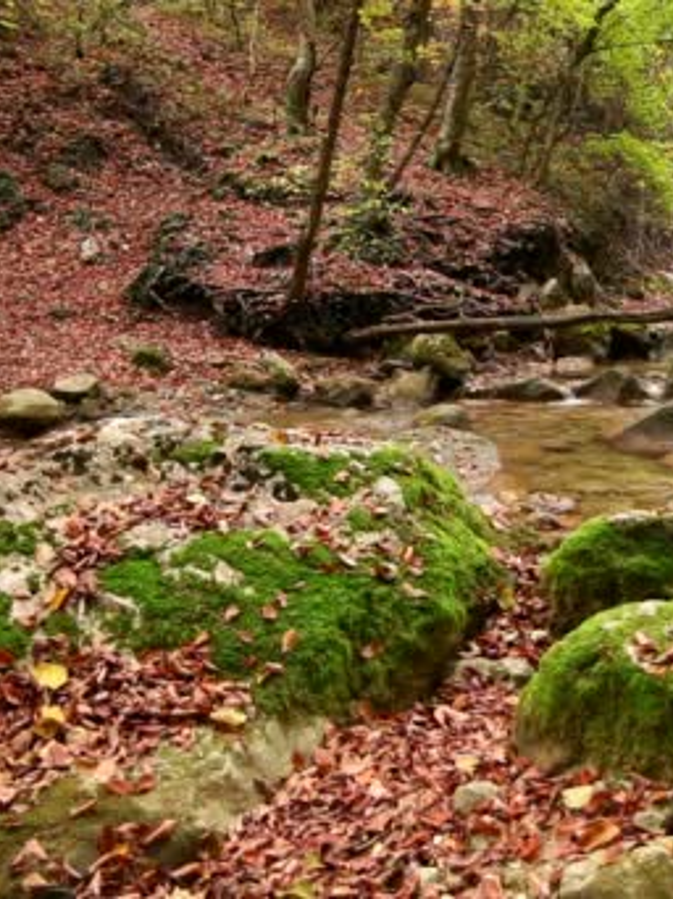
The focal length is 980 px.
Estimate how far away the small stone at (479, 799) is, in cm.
396.9
